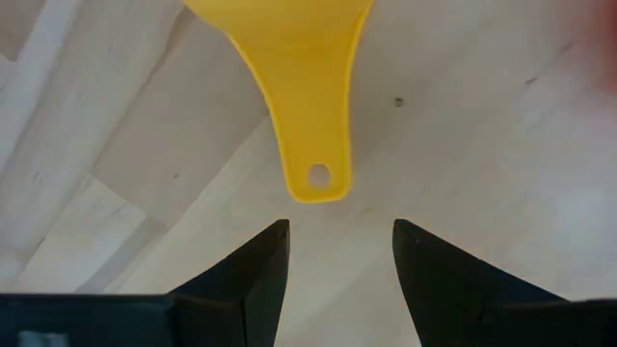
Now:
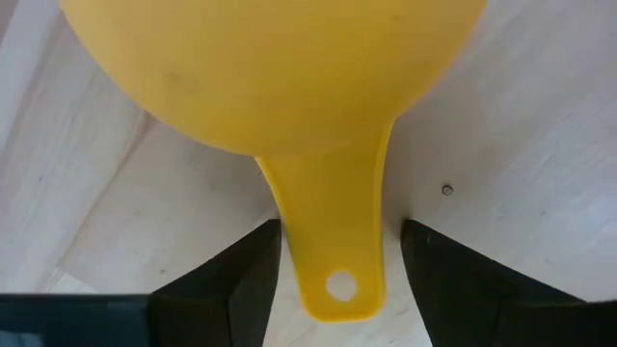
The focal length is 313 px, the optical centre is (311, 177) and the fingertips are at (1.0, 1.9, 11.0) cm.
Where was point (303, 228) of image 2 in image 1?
[287, 125]
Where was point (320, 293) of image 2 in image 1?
[302, 179]
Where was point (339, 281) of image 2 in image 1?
[316, 171]
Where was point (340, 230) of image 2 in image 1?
[315, 130]
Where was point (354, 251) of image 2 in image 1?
[326, 146]
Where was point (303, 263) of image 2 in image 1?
[288, 152]
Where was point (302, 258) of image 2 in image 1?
[287, 149]
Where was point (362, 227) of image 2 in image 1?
[333, 126]
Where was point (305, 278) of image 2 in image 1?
[290, 165]
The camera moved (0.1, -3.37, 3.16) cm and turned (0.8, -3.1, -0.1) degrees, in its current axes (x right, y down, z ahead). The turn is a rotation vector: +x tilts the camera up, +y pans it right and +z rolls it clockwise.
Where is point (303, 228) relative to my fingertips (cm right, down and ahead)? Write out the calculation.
In image 1: (287, 125)
Lens distortion: small
Without the rotation = (287, 125) rotated by (-0.8, 3.1, 0.1) degrees = (304, 130)
Parallax in y = 130 - 228 = -98 px
Pixels from centre = 130 - 177 = -47 px
Depth = (focal length * move down - pixels from centre * move ahead) / parallax = (313 * (-3.37) - (-47) * 3.16) / (-98) = (-1054.81 - (-148.52)) / (-98) = -906.29 / (-98) = 9.2 cm
Right of the camera = (x - centre x) * depth / focal length = (303 - 311) * 9.2 / 313 = -0.2 cm
Down from the camera = (y - centre y) * depth / focal length = (228 - 177) * 9.2 / 313 = 1.5 cm
From the fingertips = (right, down, depth) - fingertips = (-0.2, 1.5, 9.2) - (1.0, 1.9, 11.0) = (-1.2, -0.4, -1.8) cm
Is that point where the fingertips would close? yes
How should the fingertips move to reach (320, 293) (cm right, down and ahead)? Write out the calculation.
In image 1: (302, 179)
Lens distortion: small
Without the rotation = (302, 179) rotated by (-0.8, 3.1, 0.1) degrees = (319, 183)
Parallax in y = 183 - 293 = -110 px
Pixels from centre = 183 - 177 = 6 px
Depth = (focal length * move down - pixels from centre * move ahead) / parallax = (313 * (-3.37) - 6 * 3.16) / (-110) = (-1054.81 - 18.96) / (-110) = -1073.77 / (-110) = 9.8 cm
Right of the camera = (x - centre x) * depth / focal length = (320 - 311) * 9.8 / 313 = 0.3 cm
Down from the camera = (y - centre y) * depth / focal length = (293 - 177) * 9.8 / 313 = 3.6 cm
From the fingertips = (right, down, depth) - fingertips = (0.3, 3.6, 9.8) - (1.0, 1.9, 11.0) = (-0.7, 1.7, -1.2) cm
Is that point where the fingertips would close? maybe
